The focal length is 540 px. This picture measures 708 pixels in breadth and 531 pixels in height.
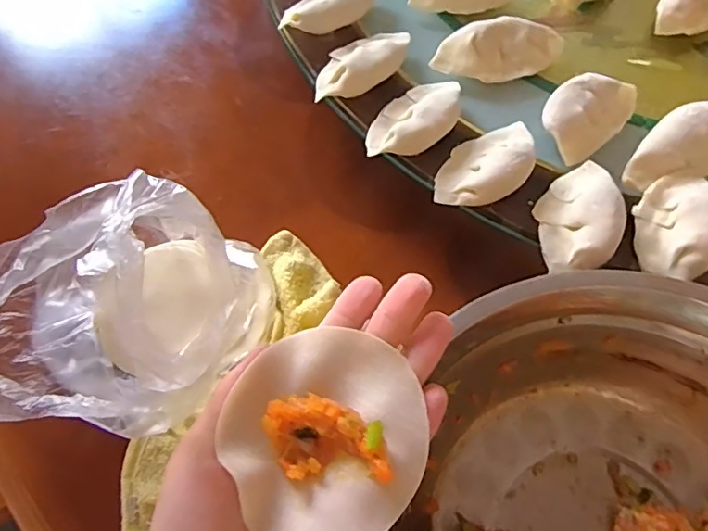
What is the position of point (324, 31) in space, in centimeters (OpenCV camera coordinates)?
(-2.0, -15.8, 36.4)

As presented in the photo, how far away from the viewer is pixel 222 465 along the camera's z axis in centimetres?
19.2

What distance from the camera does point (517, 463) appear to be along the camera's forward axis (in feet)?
0.984

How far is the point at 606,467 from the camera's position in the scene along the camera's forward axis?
30.1 cm

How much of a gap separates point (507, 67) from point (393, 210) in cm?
11.4

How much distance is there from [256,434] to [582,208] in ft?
0.675

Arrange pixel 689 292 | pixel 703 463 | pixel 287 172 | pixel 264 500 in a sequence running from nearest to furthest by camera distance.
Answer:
pixel 264 500 → pixel 689 292 → pixel 703 463 → pixel 287 172

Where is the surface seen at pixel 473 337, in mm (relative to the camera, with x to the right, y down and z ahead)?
(57, 35, 269)

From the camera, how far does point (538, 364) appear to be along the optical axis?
301 millimetres

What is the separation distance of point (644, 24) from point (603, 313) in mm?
223

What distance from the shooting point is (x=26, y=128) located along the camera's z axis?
380 millimetres

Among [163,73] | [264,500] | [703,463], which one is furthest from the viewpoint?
[163,73]

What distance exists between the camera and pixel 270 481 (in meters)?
0.196

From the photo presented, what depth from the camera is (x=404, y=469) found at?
7.74 inches

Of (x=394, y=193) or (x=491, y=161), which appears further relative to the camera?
(x=394, y=193)

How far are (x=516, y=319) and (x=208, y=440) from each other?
15.8 cm

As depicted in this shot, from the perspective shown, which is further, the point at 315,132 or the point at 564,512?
the point at 315,132

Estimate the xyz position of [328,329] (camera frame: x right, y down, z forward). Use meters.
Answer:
(-0.010, 0.025, 0.213)

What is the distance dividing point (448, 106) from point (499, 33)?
0.228 ft

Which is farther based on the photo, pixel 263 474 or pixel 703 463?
pixel 703 463

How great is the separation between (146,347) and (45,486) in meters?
0.170

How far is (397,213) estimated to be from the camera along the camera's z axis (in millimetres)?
366

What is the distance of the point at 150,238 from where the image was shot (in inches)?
13.20
